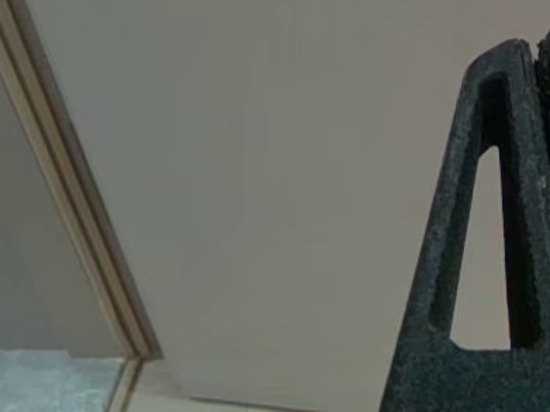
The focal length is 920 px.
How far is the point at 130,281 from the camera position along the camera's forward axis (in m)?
0.994

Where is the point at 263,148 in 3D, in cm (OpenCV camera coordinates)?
(-0.4, -4.7, 76.7)

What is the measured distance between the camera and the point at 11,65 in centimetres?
82.1

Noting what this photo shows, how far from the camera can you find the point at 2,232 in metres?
1.000

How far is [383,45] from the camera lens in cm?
65.8

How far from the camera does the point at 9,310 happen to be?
3.579 ft

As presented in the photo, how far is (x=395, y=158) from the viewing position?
72.7 cm

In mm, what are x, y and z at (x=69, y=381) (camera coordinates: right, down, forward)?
(-214, 190, 1093)

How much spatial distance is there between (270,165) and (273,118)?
2.05 inches

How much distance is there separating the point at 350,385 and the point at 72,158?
35.1 centimetres

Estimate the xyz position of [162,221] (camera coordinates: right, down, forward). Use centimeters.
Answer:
(-9.4, 1.3, 87.4)

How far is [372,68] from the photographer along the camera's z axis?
0.675 metres

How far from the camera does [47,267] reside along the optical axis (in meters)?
1.016

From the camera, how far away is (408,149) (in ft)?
2.355
